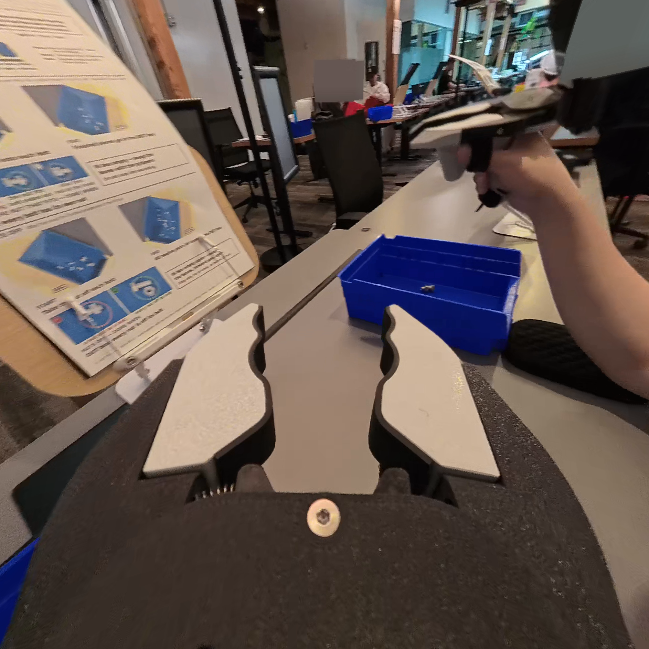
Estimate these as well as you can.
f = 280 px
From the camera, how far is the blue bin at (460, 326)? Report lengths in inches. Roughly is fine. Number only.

18

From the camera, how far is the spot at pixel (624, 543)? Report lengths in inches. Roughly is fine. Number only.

11

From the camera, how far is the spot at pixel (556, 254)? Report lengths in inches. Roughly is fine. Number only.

13

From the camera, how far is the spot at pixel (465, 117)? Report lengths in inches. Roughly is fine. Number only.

13

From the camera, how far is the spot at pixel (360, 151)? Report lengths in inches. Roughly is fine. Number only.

59

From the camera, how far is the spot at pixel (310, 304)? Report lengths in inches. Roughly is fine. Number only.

25

